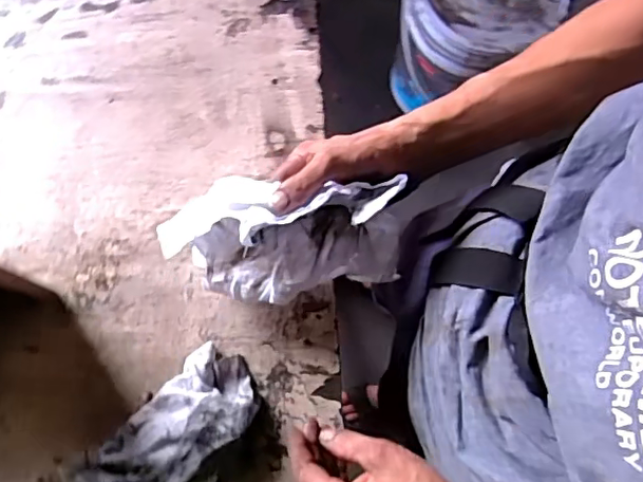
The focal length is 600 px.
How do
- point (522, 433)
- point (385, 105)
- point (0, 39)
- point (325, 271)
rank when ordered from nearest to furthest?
1. point (522, 433)
2. point (325, 271)
3. point (0, 39)
4. point (385, 105)

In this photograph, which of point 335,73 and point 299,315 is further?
point 335,73

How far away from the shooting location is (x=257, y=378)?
546mm

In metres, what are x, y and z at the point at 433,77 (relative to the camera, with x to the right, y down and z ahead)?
(0.242, -0.359, 1.346)

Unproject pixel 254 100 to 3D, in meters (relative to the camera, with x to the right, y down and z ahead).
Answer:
(-0.070, -0.143, 0.612)

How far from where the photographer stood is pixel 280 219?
18.27 inches

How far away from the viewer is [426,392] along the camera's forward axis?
50.5 cm

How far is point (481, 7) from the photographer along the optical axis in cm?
120.1

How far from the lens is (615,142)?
39.8cm

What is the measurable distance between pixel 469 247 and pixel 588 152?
11.8 cm

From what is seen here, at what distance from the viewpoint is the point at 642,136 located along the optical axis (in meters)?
0.302

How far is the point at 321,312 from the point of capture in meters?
0.567

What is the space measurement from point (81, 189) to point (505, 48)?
2.899ft

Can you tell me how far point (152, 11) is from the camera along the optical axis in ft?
2.090

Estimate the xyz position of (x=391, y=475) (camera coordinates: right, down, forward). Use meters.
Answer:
(0.048, 0.165, 0.425)

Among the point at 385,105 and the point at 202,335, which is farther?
the point at 385,105

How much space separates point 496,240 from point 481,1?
0.887 meters

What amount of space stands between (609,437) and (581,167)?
0.600 feet

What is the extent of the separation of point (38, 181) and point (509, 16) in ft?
3.194

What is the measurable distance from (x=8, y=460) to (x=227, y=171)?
336 millimetres

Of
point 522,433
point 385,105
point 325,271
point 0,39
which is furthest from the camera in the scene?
point 385,105

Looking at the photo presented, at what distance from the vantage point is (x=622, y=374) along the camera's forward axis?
0.289 metres
